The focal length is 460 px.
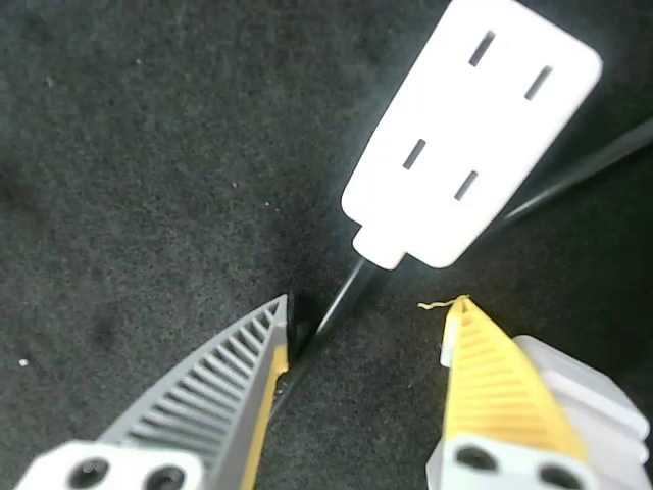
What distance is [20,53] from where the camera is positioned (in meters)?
0.116

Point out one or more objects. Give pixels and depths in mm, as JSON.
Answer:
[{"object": "white outlet block", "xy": [469, 133], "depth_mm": 90}]

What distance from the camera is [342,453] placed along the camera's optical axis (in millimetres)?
133

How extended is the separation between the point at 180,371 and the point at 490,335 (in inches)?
2.64

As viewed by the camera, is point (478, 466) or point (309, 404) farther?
point (309, 404)

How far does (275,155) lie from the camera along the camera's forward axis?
11.4cm

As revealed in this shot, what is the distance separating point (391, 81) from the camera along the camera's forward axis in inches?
4.17

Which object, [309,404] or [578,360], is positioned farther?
[309,404]

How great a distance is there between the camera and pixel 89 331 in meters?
0.134

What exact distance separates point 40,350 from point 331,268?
9.1cm

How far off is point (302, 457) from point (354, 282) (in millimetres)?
56

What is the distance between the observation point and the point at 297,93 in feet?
0.359

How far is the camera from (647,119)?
0.101 metres

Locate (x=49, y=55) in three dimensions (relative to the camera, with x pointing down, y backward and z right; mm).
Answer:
(-45, -115, -66)

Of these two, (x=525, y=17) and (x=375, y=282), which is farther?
(x=375, y=282)

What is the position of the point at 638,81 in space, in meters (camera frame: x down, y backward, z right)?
(-0.034, -0.099, 0.069)

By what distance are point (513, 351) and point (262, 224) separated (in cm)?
6.5

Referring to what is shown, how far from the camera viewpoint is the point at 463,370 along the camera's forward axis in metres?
0.099
